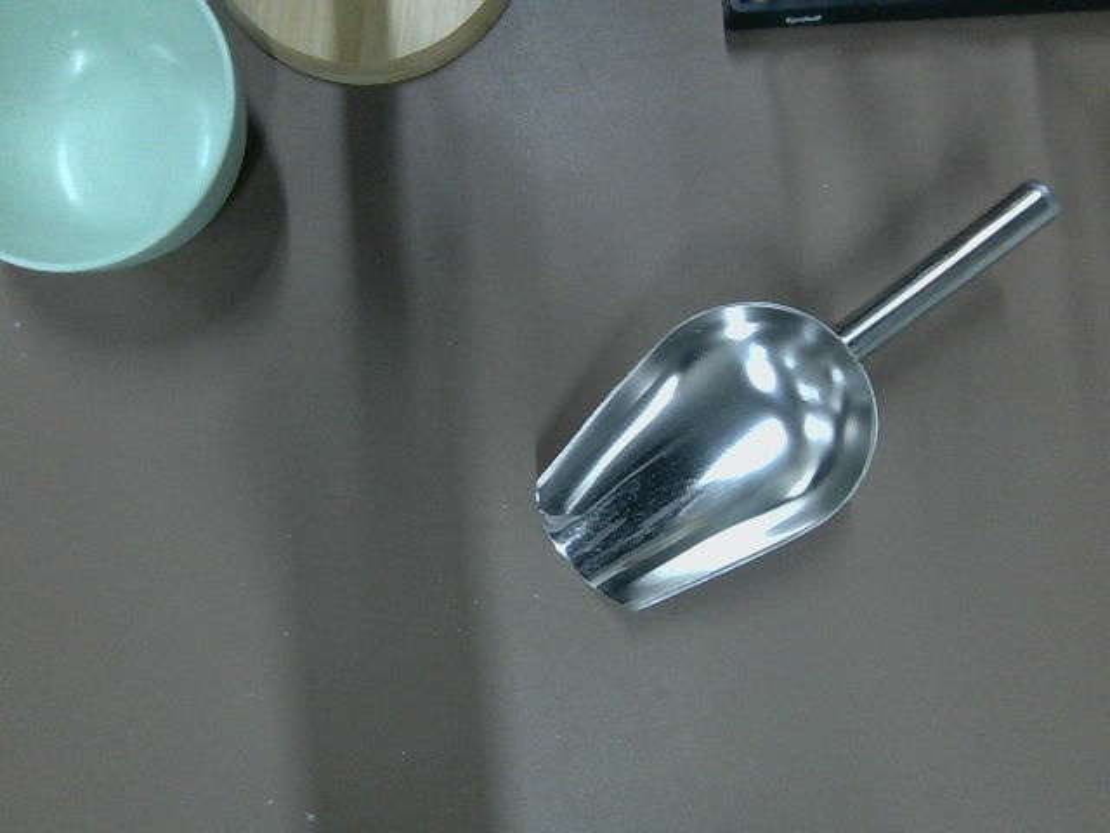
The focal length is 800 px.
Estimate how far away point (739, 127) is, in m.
0.360
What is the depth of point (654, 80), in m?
0.362
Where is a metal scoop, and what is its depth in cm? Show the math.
Position in the image: (734, 441)
Endpoints: (770, 303), (860, 482)
Apparent span = √((860 − 770)² + (482 − 303)²) = 200 px
Physical span ≈ 7.8 cm
Depth = focal length × physical span / apparent span = 800 × 7.8 / 200 = 31.2 cm
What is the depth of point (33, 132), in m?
0.353
